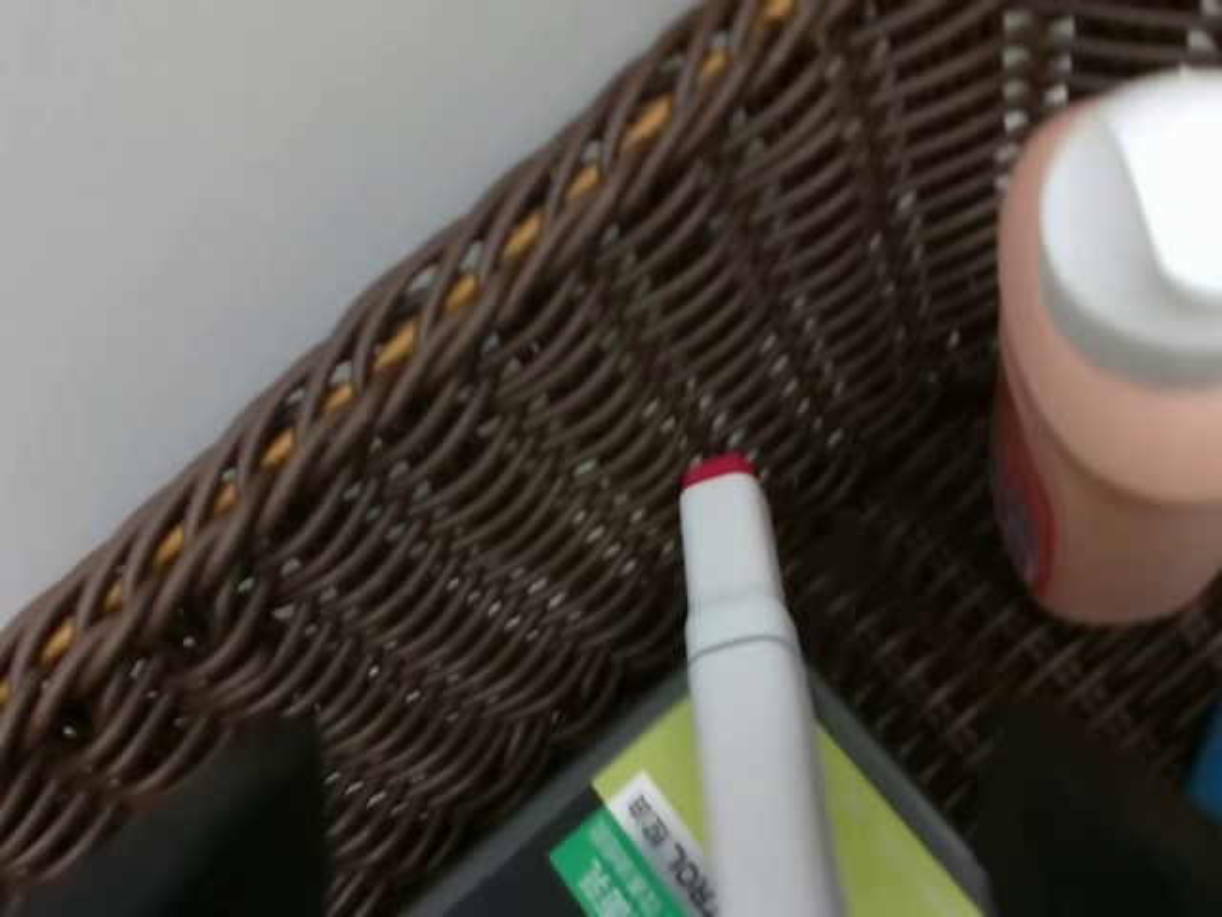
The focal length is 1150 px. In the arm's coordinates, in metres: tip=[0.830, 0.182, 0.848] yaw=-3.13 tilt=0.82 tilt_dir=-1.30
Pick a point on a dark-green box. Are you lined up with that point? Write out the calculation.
Dark-green box: pixel (659, 841)
Going straight down, the gripper lands at: (700, 775)
Offset right in the picture: about -0.013 m
Offset up in the picture: about -0.006 m
Picture right, in the arm's axes = (cos(yaw), sin(yaw)) = (cos(-3.13), sin(-3.13)) = (-1.000, -0.012)
Picture up, in the arm's axes = (-sin(yaw), cos(yaw)) = (0.012, -1.000)
Move = offset right * picture right + offset up * picture up = -0.013 * (-1.000, -0.012) + (-0.006) * (0.012, -1.000) = (0.013, 0.006) m
Goal = tip + move = (0.830, 0.182) + (0.013, 0.006) = (0.843, 0.188) m
Length of the move = sqrt(0.013^2 + 0.006^2) = 0.014 m
Lined up (within 0.02 m)? 0.014 < 0.02, so yes
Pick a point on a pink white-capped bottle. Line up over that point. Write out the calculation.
Pink white-capped bottle: pixel (1108, 346)
Going straight down, the gripper lands at: (700, 775)
Offset right in the picture: about 0.049 m
Offset up in the picture: about 0.034 m
Picture right, in the arm's axes = (cos(yaw), sin(yaw)) = (cos(-3.13), sin(-3.13)) = (-1.000, -0.012)
Picture up, in the arm's axes = (-sin(yaw), cos(yaw)) = (0.012, -1.000)
Move = offset right * picture right + offset up * picture up = 0.049 * (-1.000, -0.012) + 0.034 * (0.012, -1.000) = (-0.049, -0.035) m
Goal = tip + move = (0.830, 0.182) + (-0.049, -0.035) = (0.781, 0.147) m
Length of the move = sqrt((-0.049)^2 + (-0.035)^2) = 0.060 m
Lined up before the move (within 0.02 m)? 0.060 >= 0.02, so no
